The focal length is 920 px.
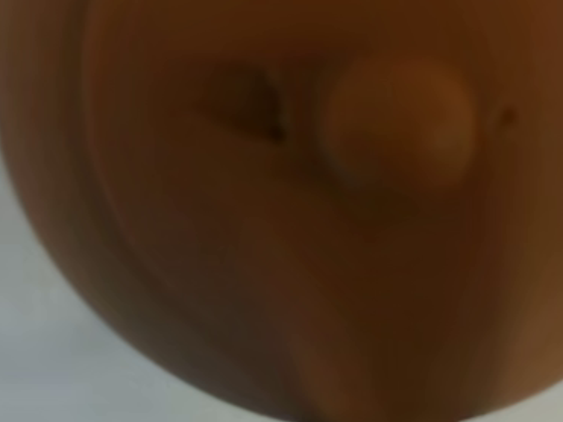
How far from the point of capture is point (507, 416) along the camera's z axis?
201 millimetres

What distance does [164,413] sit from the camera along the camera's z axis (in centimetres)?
20.5

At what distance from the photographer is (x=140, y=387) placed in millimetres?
202

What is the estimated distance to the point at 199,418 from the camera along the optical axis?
0.20 meters
